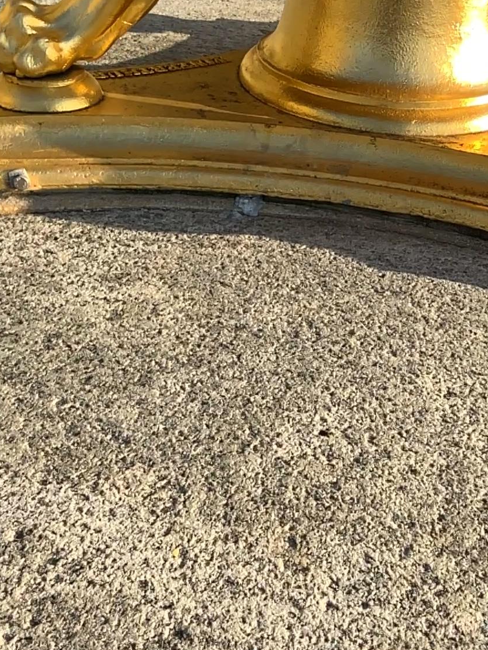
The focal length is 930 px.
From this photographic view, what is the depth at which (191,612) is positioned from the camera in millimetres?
493

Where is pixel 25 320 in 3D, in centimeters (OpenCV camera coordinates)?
(-17, 0, 72)

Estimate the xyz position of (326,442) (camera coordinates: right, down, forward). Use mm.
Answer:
(54, 77, 608)

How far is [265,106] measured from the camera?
92 cm

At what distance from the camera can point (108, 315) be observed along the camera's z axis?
0.73 m

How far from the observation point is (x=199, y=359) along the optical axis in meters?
0.68

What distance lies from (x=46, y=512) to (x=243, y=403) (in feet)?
0.51

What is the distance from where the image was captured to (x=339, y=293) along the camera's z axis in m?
0.76

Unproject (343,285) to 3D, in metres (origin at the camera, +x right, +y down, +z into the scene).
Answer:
(0.08, -0.03, 0.77)

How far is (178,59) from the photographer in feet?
3.80

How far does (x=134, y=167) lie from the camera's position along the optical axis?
2.91ft

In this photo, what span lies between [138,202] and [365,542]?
1.49 ft

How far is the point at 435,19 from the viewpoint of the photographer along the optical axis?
873mm

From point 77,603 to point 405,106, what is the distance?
1.91ft

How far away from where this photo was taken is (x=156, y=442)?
0.60 meters
